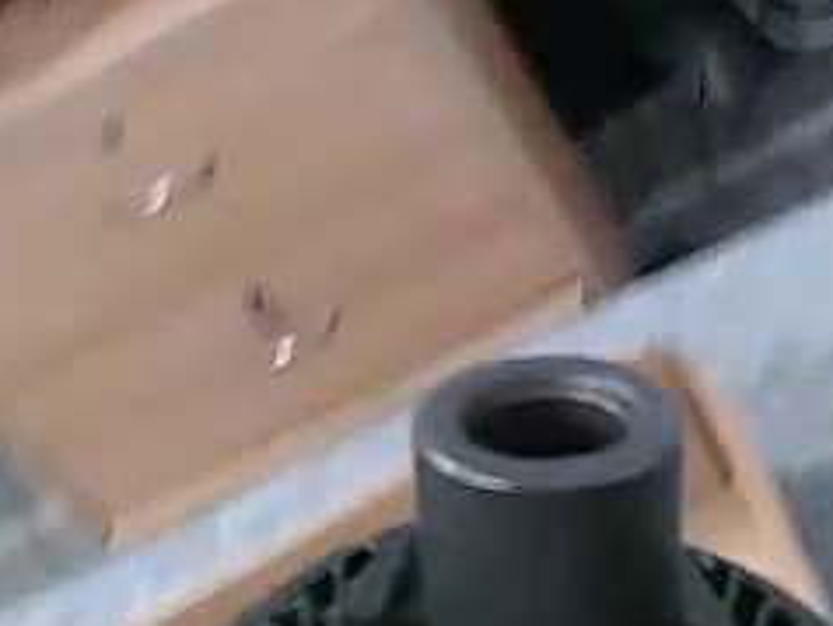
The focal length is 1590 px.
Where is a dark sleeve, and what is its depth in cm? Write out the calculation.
Location: (551, 477)
Edges: (425, 619), (680, 619)
Span in pixels = 680 - 425 = 255 px
Physical span ≈ 1.9 cm
Distance from the camera = focal length × physical span / span in pixels = 1590 × 1.9 / 255 = 11.8 cm
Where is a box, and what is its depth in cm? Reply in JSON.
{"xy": [740, 491], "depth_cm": 45.4}
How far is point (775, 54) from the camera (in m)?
1.641
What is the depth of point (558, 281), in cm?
139.1
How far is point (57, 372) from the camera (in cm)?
134.4
